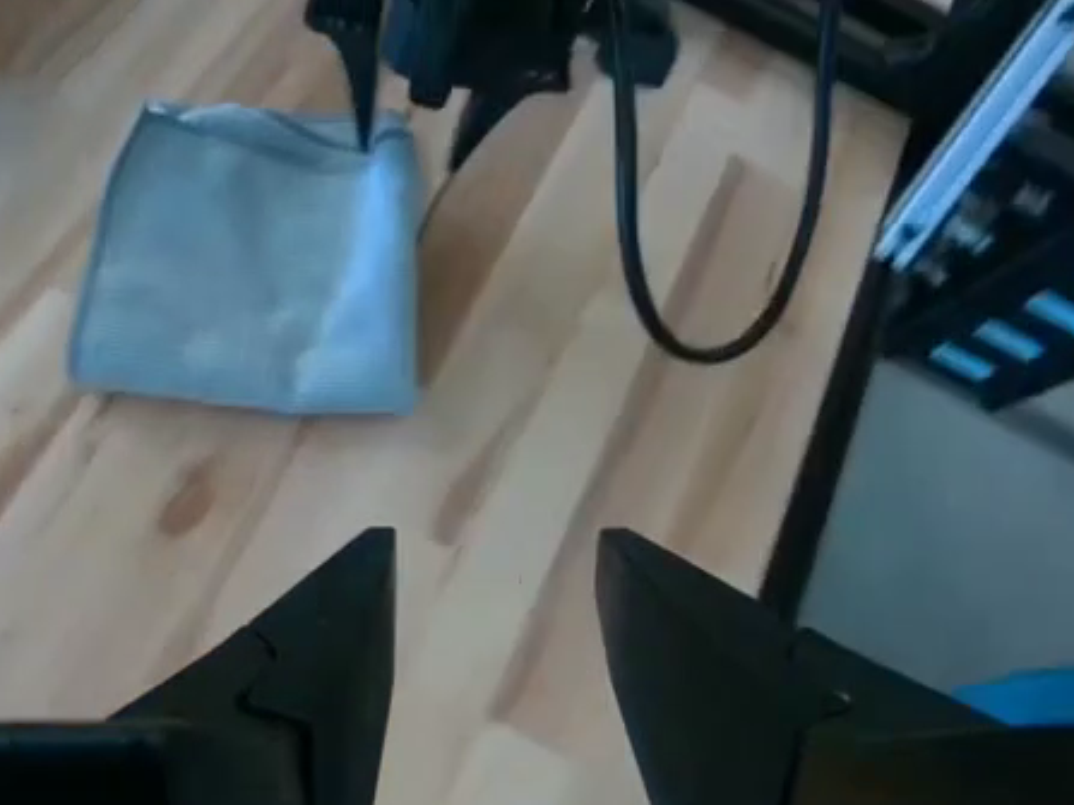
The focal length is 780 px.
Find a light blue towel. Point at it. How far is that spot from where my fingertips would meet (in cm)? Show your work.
Where the fingertips would meet: pixel (510, 568), depth ≈ 11.0 cm
Light blue towel: pixel (248, 296), depth ≈ 36.7 cm
Forward = object depth - fingertip depth = 36.7 - 11.0 = 25.7 cm
Right of the fingertips ≈ -9.9 cm
Down from the fingertips ≈ -8.3 cm
Total distance = sqrt(forward^2 + right^2 + down^2) = sqrt(25.7^2 + (-9.9)^2 + (-8.3)^2) = 28.8 cm
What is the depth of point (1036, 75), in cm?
37.5
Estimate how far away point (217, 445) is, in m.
0.345
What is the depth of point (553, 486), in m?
0.363
